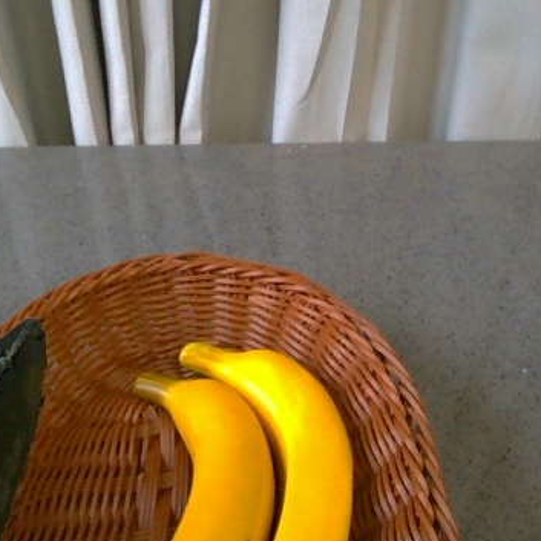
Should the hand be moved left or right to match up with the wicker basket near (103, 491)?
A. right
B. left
B. left
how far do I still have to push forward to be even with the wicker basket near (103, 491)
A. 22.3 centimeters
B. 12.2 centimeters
B. 12.2 centimeters
